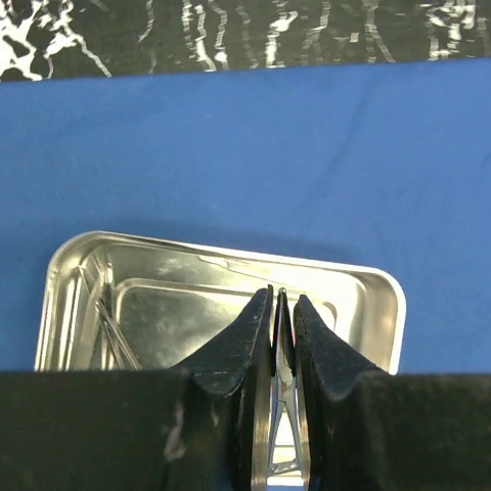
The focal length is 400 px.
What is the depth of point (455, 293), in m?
0.357
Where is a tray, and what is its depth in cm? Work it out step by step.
Location: (133, 302)
Edges: (44, 300), (405, 304)
Size in the image = √((405 − 44)² + (304 − 300)²) = 361 px
Real size ≈ 23.8 cm
Distance = focal length × real size ÷ size in the image = 400 × 23.8 ÷ 361 = 26.4 cm
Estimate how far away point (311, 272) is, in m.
0.320
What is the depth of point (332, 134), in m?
0.322
